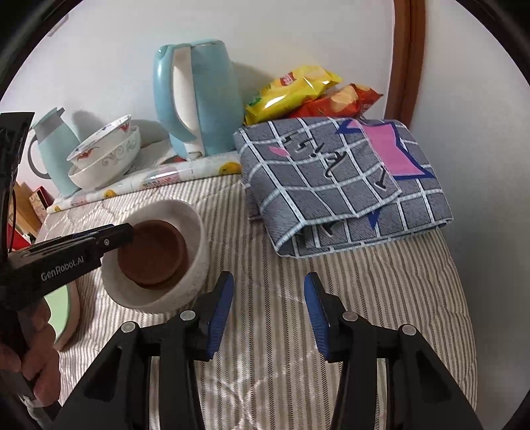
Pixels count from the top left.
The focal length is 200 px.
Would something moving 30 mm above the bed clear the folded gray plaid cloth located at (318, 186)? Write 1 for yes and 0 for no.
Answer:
0
